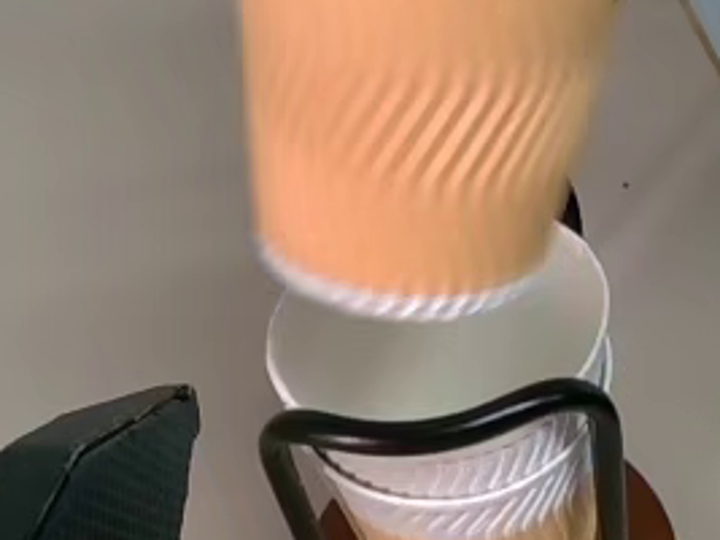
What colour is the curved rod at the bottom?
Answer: The curved rod is black.
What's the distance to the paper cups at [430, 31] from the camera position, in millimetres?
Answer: 161
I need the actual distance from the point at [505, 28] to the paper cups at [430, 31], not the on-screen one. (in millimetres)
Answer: 12
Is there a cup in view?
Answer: Yes, there is a cup in view.
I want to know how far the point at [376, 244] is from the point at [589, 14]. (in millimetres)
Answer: 52
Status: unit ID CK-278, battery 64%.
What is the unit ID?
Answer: CK-278
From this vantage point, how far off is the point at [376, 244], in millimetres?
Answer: 183
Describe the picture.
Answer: A tan ridged paper cup with a white bottom edge is above an open white-lined cup, with a bent black rod in front and a dark gripper finger at the lower left, against a plain grey surface.
